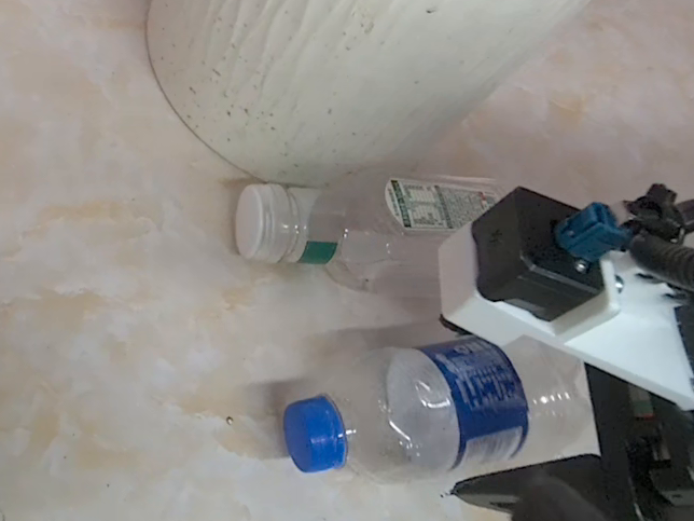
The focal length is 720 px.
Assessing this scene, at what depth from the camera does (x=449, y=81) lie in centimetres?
38.6

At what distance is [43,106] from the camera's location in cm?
40.6

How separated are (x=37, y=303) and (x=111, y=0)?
0.222 meters

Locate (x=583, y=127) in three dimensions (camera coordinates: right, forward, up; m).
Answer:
(0.181, 0.637, 0.105)

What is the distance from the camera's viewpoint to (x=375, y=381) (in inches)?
15.07

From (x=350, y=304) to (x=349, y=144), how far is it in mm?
89

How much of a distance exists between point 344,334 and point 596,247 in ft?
0.629

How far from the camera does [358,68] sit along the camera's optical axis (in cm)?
36.7

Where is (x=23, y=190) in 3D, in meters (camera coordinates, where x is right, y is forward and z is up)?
(-0.180, 0.376, 0.035)

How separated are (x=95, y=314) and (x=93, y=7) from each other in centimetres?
21.3

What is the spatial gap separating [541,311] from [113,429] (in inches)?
7.86

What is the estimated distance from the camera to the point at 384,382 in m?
0.380

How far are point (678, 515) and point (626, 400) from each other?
41 millimetres

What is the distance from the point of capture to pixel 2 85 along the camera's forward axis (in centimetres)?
39.7

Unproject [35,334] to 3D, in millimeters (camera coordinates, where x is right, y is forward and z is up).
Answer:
(-155, 348, -36)

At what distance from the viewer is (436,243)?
1.396 feet

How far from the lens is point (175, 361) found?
0.380 m

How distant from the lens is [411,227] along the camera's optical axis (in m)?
0.418
